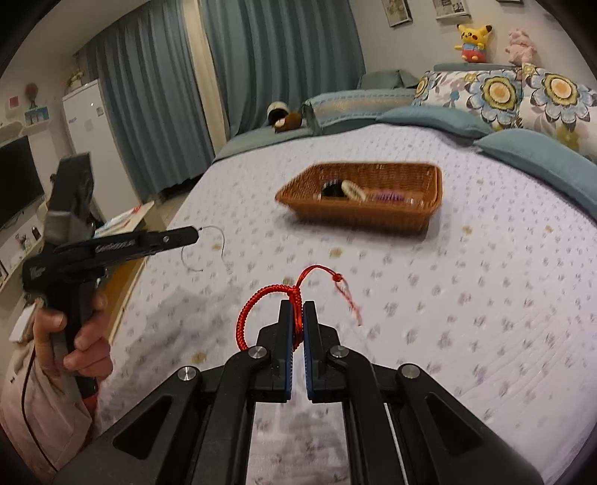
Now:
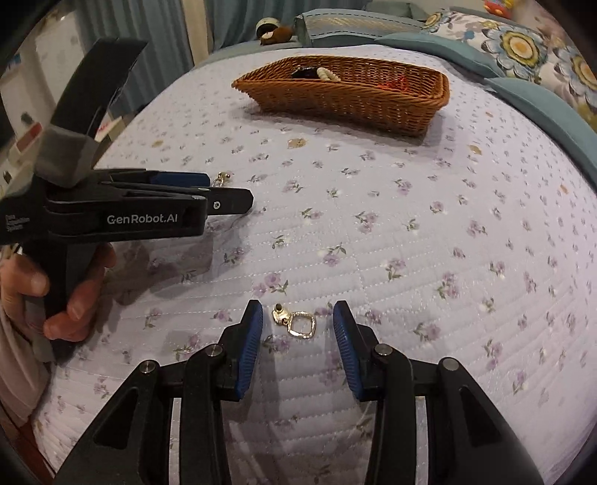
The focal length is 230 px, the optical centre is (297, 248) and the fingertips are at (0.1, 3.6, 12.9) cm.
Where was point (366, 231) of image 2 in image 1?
[391, 315]
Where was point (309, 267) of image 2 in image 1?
[359, 342]
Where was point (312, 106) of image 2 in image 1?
[341, 217]
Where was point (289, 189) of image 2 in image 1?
[337, 292]
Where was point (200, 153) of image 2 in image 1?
[261, 262]
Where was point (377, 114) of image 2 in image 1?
[391, 222]
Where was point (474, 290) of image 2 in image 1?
[462, 339]
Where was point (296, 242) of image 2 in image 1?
[348, 326]
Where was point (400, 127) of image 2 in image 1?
[408, 229]
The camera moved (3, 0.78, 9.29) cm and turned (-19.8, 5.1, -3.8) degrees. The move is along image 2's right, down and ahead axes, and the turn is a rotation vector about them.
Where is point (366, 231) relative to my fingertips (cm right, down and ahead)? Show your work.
In image 1: (391, 315)
Lens distortion: small
Corrected for the turn = (391, 315) rotated by (19.8, -5.1, 3.8) degrees = (363, 238)
Parallax in y = 238 - 231 = 7 px, too small to triangulate
Estimated depth ≈ 15.0 cm
Right of the camera ≈ 4.7 cm
Down from the camera ≈ -1.1 cm
From the fingertips = (right, down, depth) - fingertips = (4.7, -1.1, 15.0) - (0.1, 3.6, 12.9) = (4.6, -4.7, 2.1) cm
Between the fingers? no
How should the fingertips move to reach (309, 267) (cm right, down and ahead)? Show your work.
In image 1: (359, 342)
Lens distortion: too large to triangulate
Estimated depth ≈ 13.9 cm
Right of the camera = (x - centre x) × depth / focal length = (309 - 297) × 13.9 / 230 = 0.7 cm
Down from the camera = (y - centre y) × depth / focal length = (267 - 248) × 13.9 / 230 = 1.1 cm
From the fingertips = (right, down, depth) - fingertips = (0.7, 1.1, 13.9) - (0.1, 3.6, 12.9) = (0.6, -2.5, 1.0) cm
Between the fingers? no
